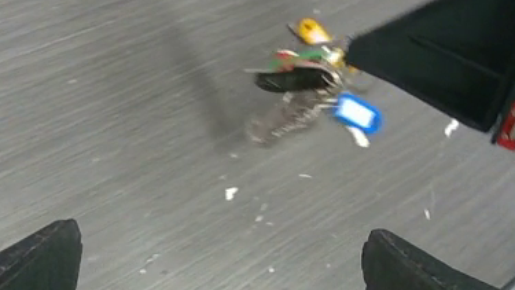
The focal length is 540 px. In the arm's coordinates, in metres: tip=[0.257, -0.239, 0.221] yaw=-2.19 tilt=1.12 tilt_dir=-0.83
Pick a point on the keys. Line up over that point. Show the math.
Keys: pixel (309, 80)
Where the gripper would land: (89, 259)
Gap right in the picture ~ 0.085 m
Gap up in the picture ~ 0.089 m
Picture right, in the arm's axes = (cos(yaw), sin(yaw)) = (cos(-2.19), sin(-2.19)) = (-0.580, -0.814)
Picture up, in the arm's axes = (-sin(yaw), cos(yaw)) = (0.814, -0.580)
Move = gap right * picture right + gap up * picture up = 0.085 * (-0.580, -0.814) + 0.089 * (0.814, -0.580) = (0.023, -0.121) m
Goal = tip + move = (0.257, -0.239) + (0.023, -0.121) = (0.280, -0.360) m
Length of the move = sqrt(0.023**2 + (-0.121)**2) = 0.123 m
Lined up before moving (within 0.02 m)? 0.123 >= 0.02, so no
